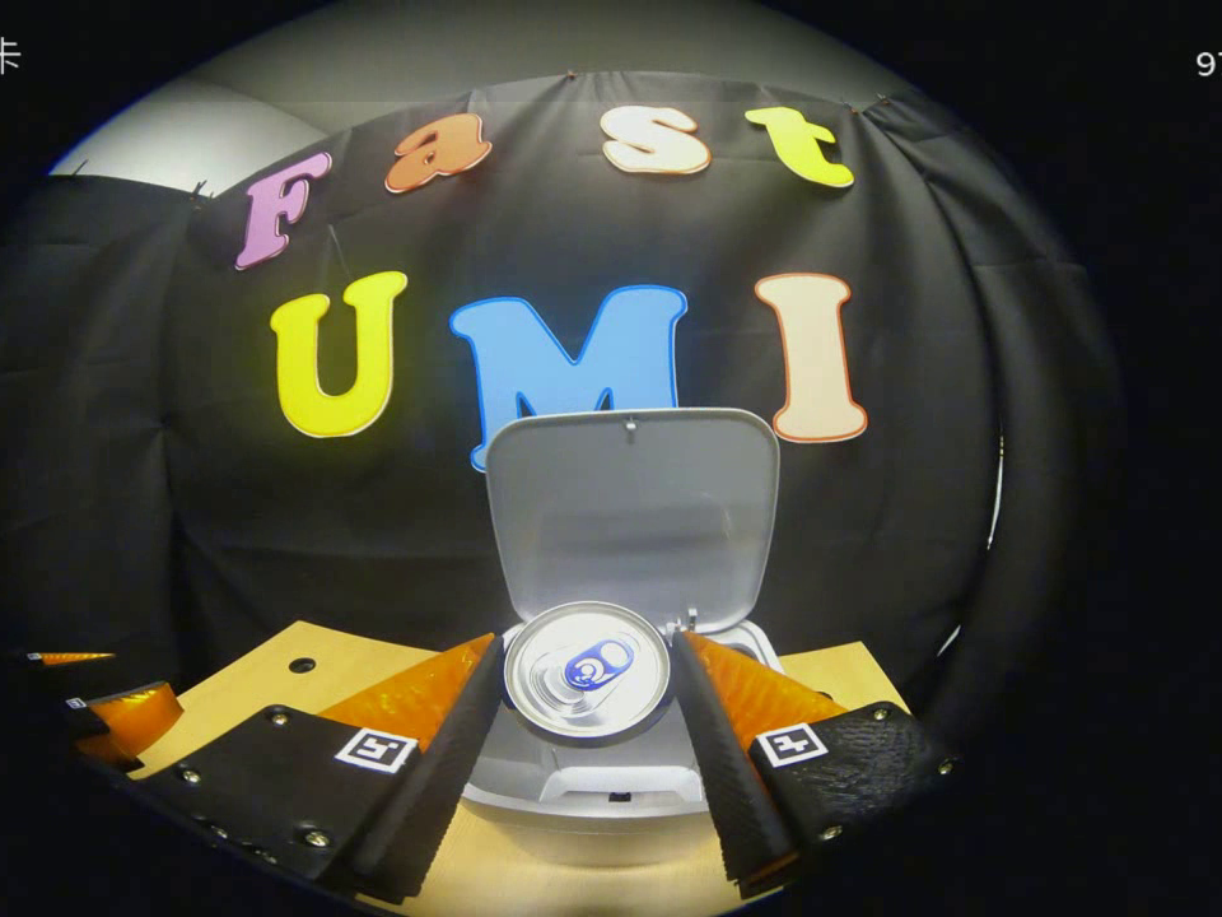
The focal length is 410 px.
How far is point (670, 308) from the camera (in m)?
0.512
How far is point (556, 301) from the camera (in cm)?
51.8
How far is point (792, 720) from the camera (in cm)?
7.2
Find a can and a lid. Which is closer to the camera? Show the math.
Can: pixel (589, 664), depth ≈ 12.0 cm
Lid: pixel (634, 492), depth ≈ 26.0 cm
Compare the depths: 12.0 < 26.0
Answer: can
